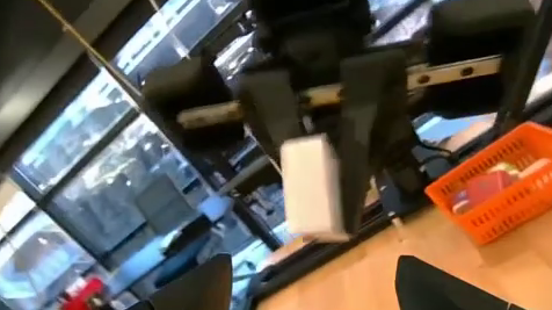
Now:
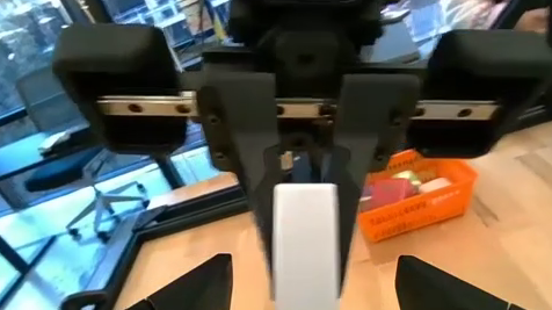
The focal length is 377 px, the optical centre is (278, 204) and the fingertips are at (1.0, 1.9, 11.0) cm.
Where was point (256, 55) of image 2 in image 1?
[281, 62]
